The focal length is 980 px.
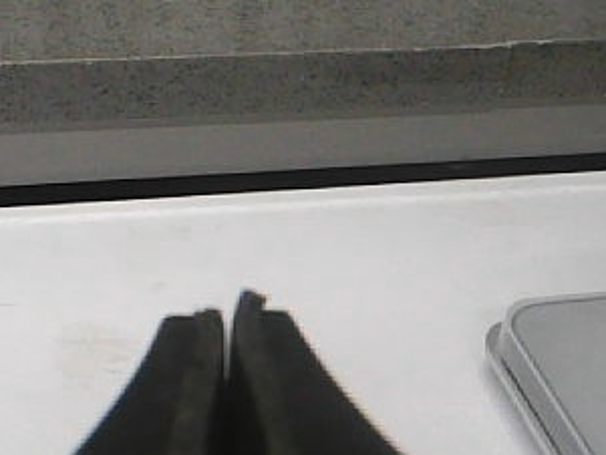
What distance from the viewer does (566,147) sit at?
65.4cm

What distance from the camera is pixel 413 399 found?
18.86 inches

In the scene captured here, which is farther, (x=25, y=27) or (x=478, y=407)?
(x=25, y=27)

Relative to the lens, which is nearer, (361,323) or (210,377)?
(210,377)

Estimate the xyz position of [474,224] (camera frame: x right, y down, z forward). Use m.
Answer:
(0.101, -0.002, 0.601)

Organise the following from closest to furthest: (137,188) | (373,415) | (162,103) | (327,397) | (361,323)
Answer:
1. (327,397)
2. (373,415)
3. (361,323)
4. (162,103)
5. (137,188)

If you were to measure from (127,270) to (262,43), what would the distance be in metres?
0.15

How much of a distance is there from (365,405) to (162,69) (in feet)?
0.70

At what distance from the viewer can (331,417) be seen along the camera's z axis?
0.310 ft

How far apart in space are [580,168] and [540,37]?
0.362ft

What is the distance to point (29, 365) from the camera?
1.557ft

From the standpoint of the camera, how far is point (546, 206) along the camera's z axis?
623 millimetres

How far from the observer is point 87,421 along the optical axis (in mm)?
449

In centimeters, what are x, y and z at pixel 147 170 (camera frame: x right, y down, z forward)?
(-9.4, -3.5, 59.4)

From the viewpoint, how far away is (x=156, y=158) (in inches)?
23.22

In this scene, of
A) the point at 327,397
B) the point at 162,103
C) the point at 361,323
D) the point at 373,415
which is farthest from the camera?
the point at 162,103

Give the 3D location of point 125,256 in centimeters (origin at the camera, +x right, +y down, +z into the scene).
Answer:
(-9.9, 1.6, 54.8)

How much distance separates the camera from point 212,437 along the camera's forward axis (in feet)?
0.33

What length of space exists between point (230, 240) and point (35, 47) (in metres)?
0.16

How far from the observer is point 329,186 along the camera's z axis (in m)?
0.63

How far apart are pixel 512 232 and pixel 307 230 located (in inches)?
4.79

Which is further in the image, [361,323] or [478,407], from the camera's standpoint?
[361,323]

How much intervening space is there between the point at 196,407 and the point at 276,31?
0.50 m
